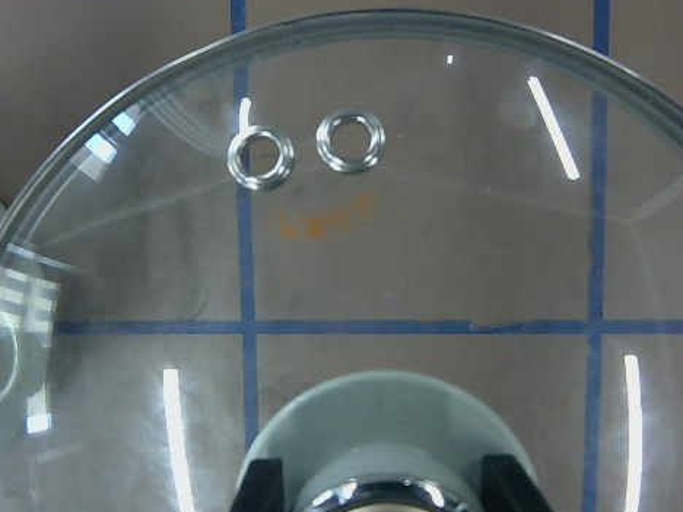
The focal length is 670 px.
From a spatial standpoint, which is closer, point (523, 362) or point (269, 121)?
point (269, 121)

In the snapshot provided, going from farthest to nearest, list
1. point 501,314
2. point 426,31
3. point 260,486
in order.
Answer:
point 501,314
point 426,31
point 260,486

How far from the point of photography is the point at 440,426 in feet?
0.495

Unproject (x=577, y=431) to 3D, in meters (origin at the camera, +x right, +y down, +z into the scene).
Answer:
(0.155, 0.115, 0.449)

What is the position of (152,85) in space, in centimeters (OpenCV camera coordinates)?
(-5.2, -4.7, 18.3)

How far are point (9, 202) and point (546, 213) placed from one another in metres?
0.362

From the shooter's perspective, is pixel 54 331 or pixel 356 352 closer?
pixel 54 331

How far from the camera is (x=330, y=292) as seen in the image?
423 mm

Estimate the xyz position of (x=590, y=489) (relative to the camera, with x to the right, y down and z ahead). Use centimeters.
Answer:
(15.9, 14.9, 43.6)

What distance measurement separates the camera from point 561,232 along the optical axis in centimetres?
42.9

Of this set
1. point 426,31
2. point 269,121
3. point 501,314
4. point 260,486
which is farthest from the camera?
point 501,314

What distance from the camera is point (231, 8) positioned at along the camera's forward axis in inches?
17.39

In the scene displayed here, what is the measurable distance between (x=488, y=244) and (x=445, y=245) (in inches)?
1.20

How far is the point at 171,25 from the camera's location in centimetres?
44.5

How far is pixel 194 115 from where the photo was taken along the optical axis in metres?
0.195

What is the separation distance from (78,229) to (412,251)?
245 mm

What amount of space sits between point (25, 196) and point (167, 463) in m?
0.113

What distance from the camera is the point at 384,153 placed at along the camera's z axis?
240 mm

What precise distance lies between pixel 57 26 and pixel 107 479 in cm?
34.1

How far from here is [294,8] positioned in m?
0.439

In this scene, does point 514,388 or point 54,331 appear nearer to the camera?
point 54,331

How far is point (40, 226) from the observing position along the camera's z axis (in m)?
0.191

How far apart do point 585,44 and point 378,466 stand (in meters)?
0.376
